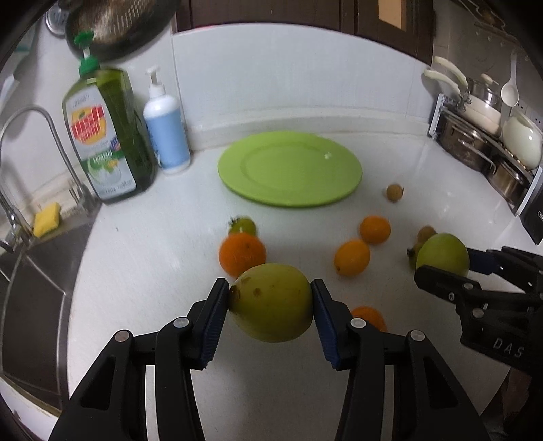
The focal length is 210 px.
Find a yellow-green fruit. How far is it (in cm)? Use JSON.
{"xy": [270, 302], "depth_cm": 9.7}
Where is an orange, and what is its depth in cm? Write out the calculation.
Pixel: (242, 251)
Edges: (219, 263), (260, 241)
Span in pixels = sqrt((260 - 219)**2 + (263 - 241)**2) = 47 px
Physical span ~ 4.0 cm
Depth = focal length * physical span / span in pixels = 210 * 4.0 / 47 = 17.9 cm
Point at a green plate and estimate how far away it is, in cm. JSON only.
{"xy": [281, 169], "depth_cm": 31.0}
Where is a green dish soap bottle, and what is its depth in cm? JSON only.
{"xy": [104, 126], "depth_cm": 19.1}
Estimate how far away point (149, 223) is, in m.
0.25
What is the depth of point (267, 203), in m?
0.26
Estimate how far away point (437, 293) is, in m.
0.10
